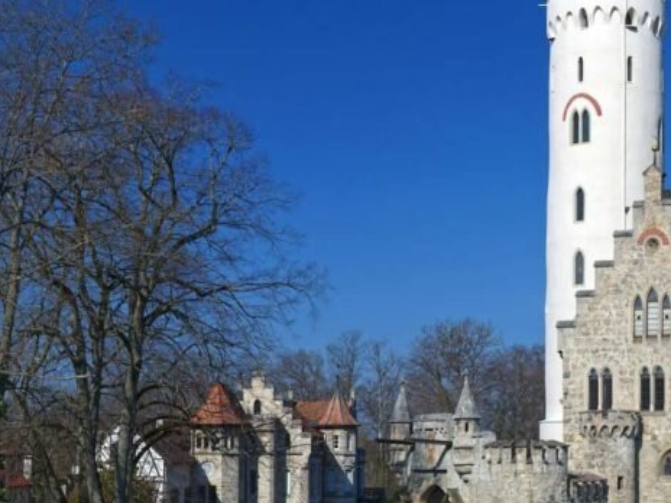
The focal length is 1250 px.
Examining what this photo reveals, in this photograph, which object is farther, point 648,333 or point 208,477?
point 208,477

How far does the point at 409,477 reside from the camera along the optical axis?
37769 millimetres

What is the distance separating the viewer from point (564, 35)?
44348 mm

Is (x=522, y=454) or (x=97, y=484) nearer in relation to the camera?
(x=97, y=484)

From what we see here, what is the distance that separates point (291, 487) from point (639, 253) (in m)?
17.8

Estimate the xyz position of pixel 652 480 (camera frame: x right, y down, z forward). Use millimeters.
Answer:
(9894, 7130, 38210)

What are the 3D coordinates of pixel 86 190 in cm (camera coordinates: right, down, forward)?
(-526, -128, 2658)

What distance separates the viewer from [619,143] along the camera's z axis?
142ft

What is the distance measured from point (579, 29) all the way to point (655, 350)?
1224 cm

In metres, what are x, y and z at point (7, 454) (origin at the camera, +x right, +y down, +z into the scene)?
(-8.58, 5.32, 32.41)

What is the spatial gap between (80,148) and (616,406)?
1997cm

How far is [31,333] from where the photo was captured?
2599 cm

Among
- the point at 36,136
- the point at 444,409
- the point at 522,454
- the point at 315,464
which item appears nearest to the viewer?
the point at 36,136

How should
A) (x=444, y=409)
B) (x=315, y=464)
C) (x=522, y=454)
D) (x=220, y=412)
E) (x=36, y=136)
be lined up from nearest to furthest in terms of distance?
(x=36, y=136), (x=522, y=454), (x=220, y=412), (x=315, y=464), (x=444, y=409)

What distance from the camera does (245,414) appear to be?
147 feet

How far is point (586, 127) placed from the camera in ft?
144

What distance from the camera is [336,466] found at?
51.6 m

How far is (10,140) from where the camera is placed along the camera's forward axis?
26387 mm

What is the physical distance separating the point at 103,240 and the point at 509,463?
45.4ft

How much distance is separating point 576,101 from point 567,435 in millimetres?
12229

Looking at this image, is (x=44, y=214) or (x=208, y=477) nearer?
(x=44, y=214)

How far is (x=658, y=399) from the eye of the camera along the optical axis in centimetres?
3842

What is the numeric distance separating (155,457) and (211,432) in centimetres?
1399
